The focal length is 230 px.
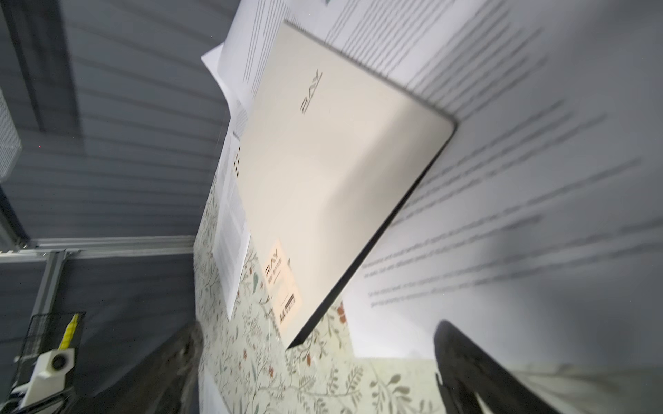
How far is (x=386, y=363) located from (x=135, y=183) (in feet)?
2.45

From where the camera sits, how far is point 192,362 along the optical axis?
0.275 feet

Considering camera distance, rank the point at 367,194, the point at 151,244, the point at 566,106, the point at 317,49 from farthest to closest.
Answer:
the point at 151,244
the point at 317,49
the point at 367,194
the point at 566,106

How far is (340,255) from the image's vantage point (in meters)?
0.19

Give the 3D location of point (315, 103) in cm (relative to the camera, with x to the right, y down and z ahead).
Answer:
(-0.6, -9.5, 23.9)

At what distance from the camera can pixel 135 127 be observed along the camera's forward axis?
52.0cm

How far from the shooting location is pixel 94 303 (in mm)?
697

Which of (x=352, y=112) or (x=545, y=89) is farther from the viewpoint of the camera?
(x=352, y=112)

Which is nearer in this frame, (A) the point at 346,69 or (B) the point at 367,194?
(B) the point at 367,194

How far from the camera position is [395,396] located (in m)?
0.15

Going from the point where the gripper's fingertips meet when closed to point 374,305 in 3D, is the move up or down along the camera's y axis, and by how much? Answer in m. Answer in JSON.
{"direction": "down", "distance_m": 0.020}

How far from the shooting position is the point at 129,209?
2.311 ft

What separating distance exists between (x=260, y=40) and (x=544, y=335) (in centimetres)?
47.3

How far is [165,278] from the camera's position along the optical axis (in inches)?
32.41

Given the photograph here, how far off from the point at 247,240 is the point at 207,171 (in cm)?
38.4

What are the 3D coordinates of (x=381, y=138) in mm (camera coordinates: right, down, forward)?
(44, -44, 169)

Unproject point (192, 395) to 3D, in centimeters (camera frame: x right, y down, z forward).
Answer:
(-37.9, 53.6, 68.7)

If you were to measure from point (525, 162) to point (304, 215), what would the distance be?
16.9cm

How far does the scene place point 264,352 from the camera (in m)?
0.32

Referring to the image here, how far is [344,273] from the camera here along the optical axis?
0.594 feet

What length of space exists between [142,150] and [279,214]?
0.51 meters

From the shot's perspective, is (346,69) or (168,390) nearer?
(168,390)

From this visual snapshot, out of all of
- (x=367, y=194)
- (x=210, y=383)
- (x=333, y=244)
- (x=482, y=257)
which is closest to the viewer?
(x=482, y=257)

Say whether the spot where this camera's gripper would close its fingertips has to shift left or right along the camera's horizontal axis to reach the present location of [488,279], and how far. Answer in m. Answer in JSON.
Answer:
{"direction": "right", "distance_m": 0.082}

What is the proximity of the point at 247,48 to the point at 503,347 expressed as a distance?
475mm

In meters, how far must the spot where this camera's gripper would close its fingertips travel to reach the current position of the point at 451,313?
0.08

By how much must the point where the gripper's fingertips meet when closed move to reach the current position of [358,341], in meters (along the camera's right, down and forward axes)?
(0.030, 0.050, 0.085)
